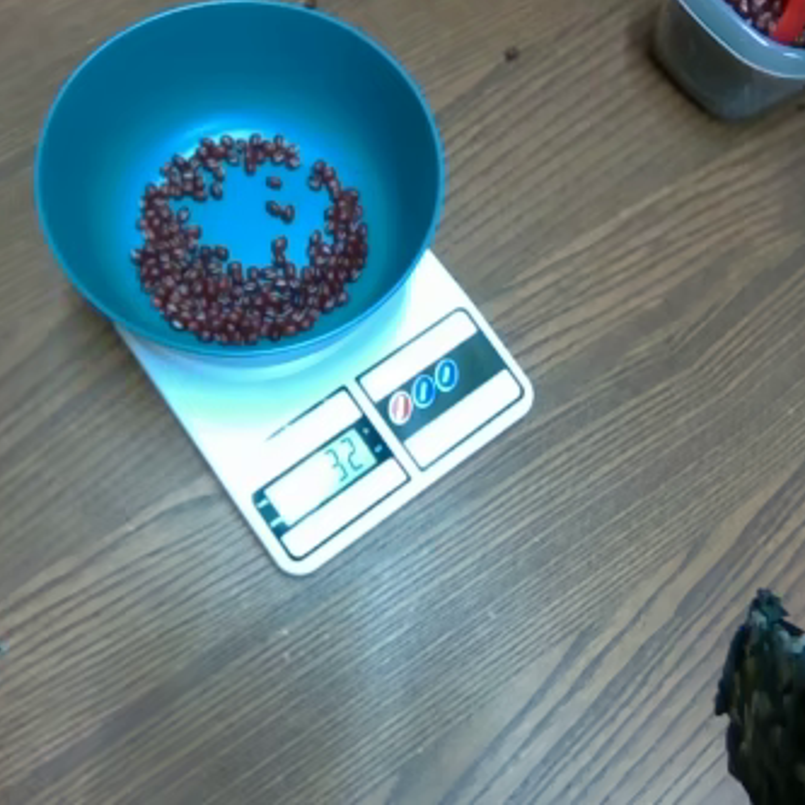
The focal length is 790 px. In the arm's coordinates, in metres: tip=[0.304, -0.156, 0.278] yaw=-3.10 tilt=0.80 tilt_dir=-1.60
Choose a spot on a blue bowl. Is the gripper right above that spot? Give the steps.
Blue bowl: pixel (242, 66)
Going straight down, the gripper lands at: (313, 650)
Gap right in the picture ≈ -0.042 m
Gap up in the picture ≈ 0.260 m
Picture right, in the arm's axes = (cos(yaw), sin(yaw)) = (cos(-3.10), sin(-3.10)) = (-0.999, -0.042)
Picture up, in the arm's axes = (-sin(yaw), cos(yaw)) = (0.042, -0.999)
Move = gap right × picture right + gap up × picture up = -0.042 × (-0.999, -0.042) + 0.260 × (0.042, -0.999) = (0.053, -0.258) m
New position = tip + move = (0.304, -0.156) + (0.053, -0.258) = (0.357, -0.414) m
Distance to move = √(0.053² + (-0.258)²) = 0.263 m
Lined up (within 0.02 m)? 0.263 ≥ 0.02, so no
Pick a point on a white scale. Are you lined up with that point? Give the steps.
White scale: pixel (327, 431)
Going straight down, the gripper lands at: (313, 650)
Gap right in the picture ≈ 0.003 m
Gap up in the picture ≈ 0.099 m
Picture right, in the arm's axes = (cos(yaw), sin(yaw)) = (cos(-3.10), sin(-3.10)) = (-0.999, -0.042)
Picture up, in the arm's axes = (-sin(yaw), cos(yaw)) = (0.042, -0.999)
Move = gap right × picture right + gap up × picture up = 0.003 × (-0.999, -0.042) + 0.099 × (0.042, -0.999) = (0.001, -0.099) m
New position = tip + move = (0.304, -0.156) + (0.001, -0.099) = (0.305, -0.255) m
Distance to move = √(0.001² + (-0.099)²) = 0.099 m
Lined up (within 0.02 m)? 0.099 ≥ 0.02, so no
